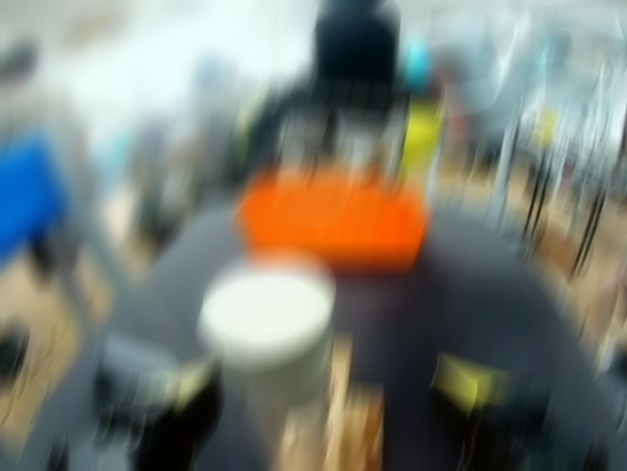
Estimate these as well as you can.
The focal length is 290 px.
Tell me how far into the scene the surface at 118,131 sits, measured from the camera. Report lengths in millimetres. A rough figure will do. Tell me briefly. 2082 mm, roughly.
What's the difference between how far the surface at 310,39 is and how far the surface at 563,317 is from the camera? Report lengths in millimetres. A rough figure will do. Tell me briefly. About 3896 mm further away.
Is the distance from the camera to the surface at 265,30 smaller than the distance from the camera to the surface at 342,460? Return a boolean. false
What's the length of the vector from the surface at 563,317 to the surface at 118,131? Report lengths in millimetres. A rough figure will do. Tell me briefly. 2975 mm
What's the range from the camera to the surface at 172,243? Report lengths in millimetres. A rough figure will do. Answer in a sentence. The depth is 526 mm.
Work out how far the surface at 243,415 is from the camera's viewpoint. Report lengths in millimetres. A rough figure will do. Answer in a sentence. The camera is 230 mm from the surface at 243,415.
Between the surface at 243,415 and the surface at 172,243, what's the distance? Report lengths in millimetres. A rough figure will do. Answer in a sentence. My estimate is 395 mm.
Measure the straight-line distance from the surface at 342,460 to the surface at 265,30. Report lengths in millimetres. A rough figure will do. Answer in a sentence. It comes to 5581 mm.
